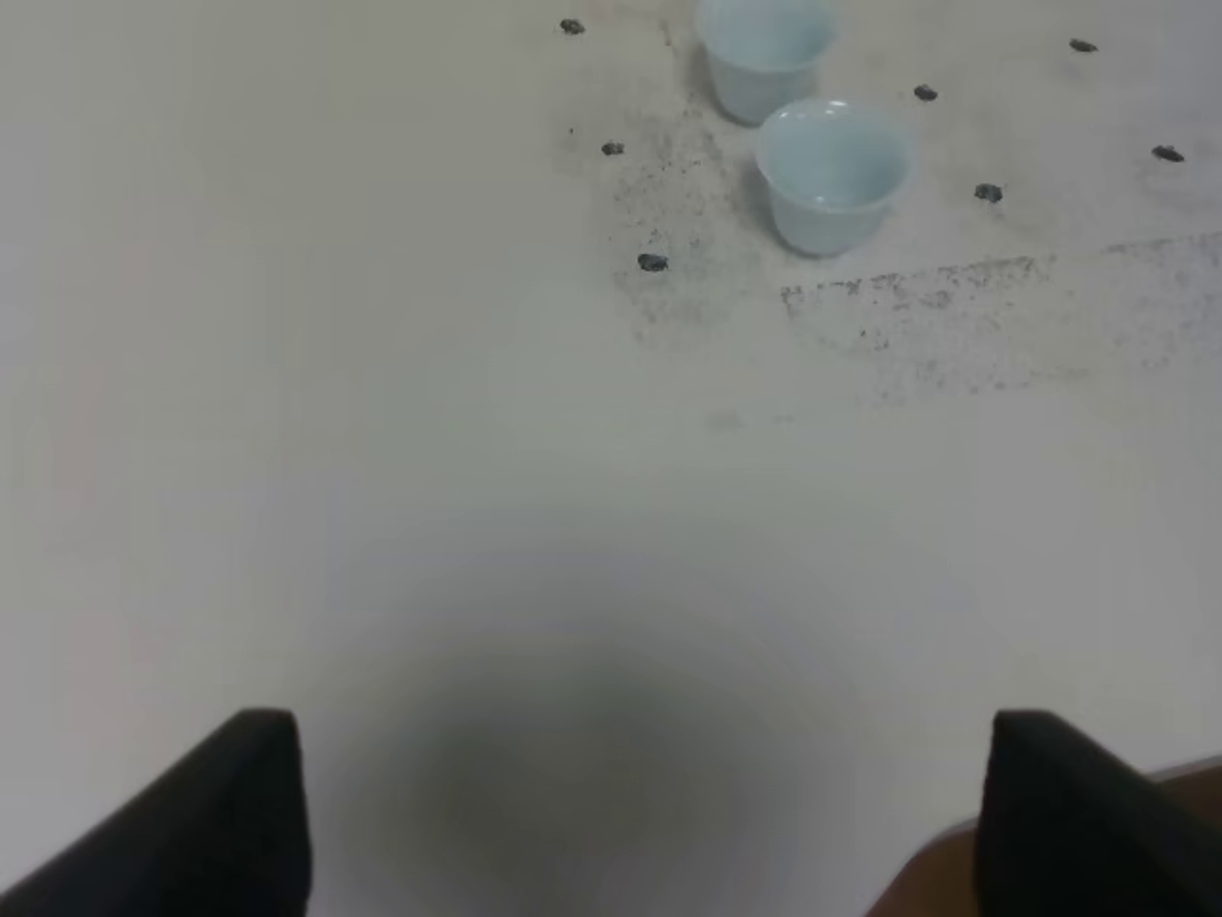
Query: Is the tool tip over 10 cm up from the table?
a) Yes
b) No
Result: a) Yes
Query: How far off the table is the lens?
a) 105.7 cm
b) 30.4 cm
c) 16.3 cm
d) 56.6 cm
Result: b) 30.4 cm
